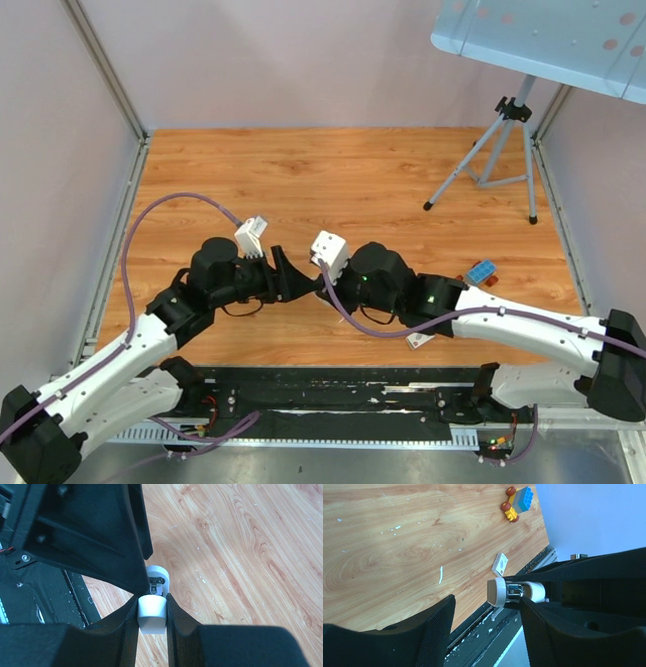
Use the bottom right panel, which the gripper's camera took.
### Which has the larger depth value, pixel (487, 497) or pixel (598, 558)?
Pixel (487, 497).

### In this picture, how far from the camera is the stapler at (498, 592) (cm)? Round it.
14 centimeters.

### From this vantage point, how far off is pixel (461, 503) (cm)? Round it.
36 centimeters.

